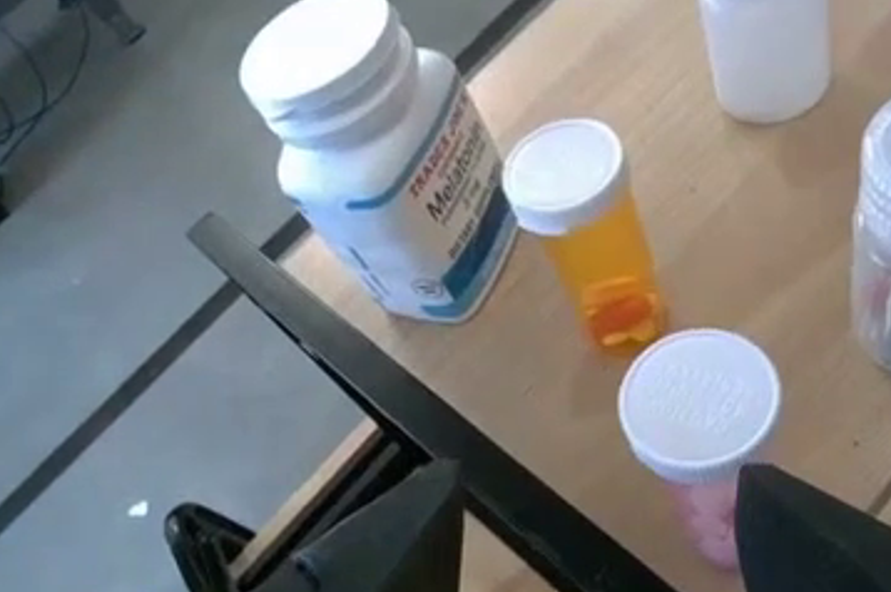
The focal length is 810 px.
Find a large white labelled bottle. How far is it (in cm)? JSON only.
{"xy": [389, 167], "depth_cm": 19.0}
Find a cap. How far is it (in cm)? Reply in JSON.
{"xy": [698, 394], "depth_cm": 13.2}
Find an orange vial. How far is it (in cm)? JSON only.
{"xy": [566, 172], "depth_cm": 16.7}
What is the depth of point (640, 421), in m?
0.13
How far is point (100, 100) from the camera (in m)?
2.52
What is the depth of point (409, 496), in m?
0.09
